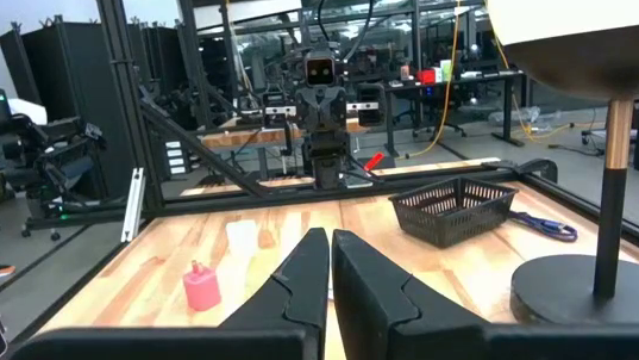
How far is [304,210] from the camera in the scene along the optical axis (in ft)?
2.38

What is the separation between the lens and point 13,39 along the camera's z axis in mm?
3204

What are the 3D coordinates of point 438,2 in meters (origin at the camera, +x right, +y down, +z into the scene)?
(1.287, -1.920, 4.276)

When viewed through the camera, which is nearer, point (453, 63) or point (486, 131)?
point (453, 63)

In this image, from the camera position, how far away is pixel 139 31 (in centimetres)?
341.3

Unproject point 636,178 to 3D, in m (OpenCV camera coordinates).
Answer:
(2.473, -0.013, 3.137)

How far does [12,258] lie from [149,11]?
254.9 cm

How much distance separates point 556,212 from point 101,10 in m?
0.81

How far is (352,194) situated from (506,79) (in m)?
4.27

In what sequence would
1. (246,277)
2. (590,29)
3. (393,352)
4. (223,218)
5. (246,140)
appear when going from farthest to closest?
1. (246,140)
2. (223,218)
3. (246,277)
4. (590,29)
5. (393,352)

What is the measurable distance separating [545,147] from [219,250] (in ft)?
14.12

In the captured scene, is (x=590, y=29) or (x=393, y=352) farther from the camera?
(x=590, y=29)

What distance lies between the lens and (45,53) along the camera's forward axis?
3.02 metres

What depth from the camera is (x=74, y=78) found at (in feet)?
9.63

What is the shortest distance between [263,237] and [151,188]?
11.05 inches

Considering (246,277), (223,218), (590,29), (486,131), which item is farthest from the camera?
(486,131)

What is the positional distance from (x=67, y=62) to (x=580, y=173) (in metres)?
4.17

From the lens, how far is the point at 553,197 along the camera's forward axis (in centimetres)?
65.7

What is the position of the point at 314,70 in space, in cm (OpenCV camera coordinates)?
(-0.9, -17.2, 61.5)

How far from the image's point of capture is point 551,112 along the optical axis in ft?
16.24

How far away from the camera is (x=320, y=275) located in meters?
0.08

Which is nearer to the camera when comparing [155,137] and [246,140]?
[155,137]

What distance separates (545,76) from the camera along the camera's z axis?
30.6 cm
